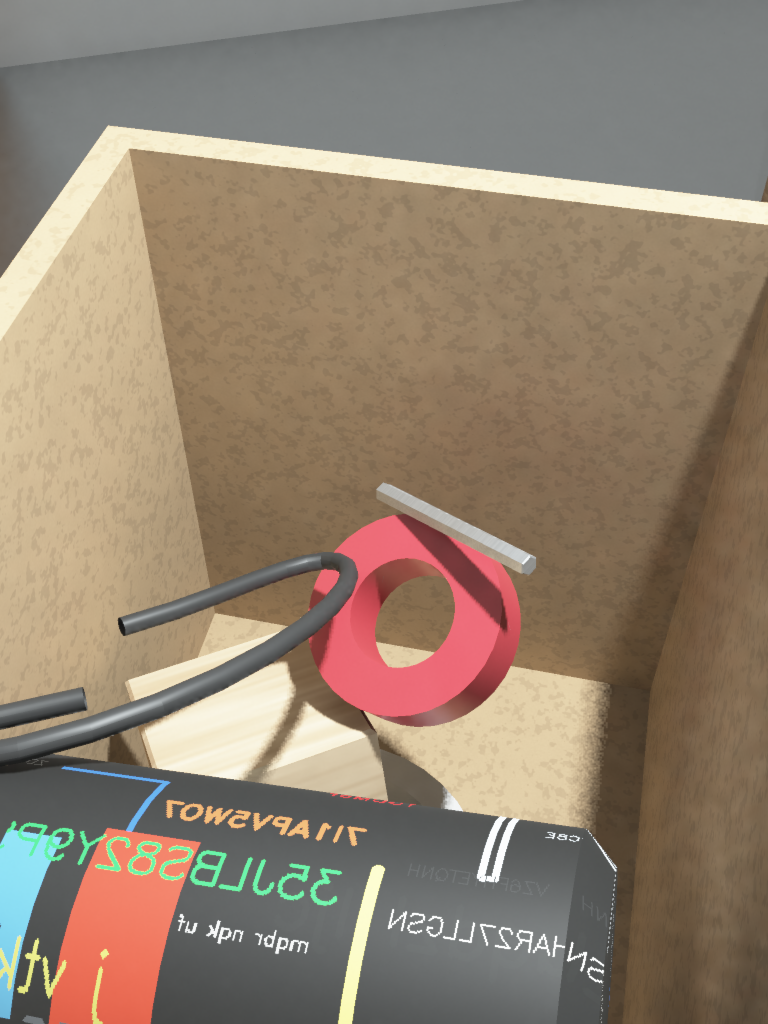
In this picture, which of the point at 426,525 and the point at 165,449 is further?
the point at 165,449

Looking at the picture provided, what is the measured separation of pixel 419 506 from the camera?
33.8cm

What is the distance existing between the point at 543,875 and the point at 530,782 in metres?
0.25

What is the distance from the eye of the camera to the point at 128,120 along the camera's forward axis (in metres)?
2.40

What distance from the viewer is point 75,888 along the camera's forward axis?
0.20 m

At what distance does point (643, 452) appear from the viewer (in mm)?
375

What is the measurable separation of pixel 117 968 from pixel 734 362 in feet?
0.78

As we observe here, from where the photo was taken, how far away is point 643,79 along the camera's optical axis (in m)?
2.50

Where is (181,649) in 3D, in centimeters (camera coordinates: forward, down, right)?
(45.6, 5.3, -7.8)

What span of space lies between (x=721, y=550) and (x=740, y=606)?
5.0cm

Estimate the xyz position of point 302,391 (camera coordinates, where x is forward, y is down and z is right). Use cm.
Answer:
(38.7, -3.9, -2.7)

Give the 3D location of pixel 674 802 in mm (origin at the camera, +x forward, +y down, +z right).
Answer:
(344, 84, 84)

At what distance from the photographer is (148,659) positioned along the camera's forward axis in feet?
1.38

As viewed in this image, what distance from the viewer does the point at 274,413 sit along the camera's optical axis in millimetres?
398

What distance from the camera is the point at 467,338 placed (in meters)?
0.36

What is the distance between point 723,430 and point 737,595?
85 millimetres

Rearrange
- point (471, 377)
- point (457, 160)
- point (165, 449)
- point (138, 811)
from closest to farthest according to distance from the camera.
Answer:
point (138, 811) < point (471, 377) < point (165, 449) < point (457, 160)

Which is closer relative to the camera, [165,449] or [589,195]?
[589,195]

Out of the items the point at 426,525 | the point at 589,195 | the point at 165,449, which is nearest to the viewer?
the point at 589,195

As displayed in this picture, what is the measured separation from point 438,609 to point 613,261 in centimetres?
17.6

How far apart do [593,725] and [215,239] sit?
9.26 inches

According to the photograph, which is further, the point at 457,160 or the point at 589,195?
the point at 457,160

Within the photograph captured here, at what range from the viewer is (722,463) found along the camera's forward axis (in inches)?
14.15
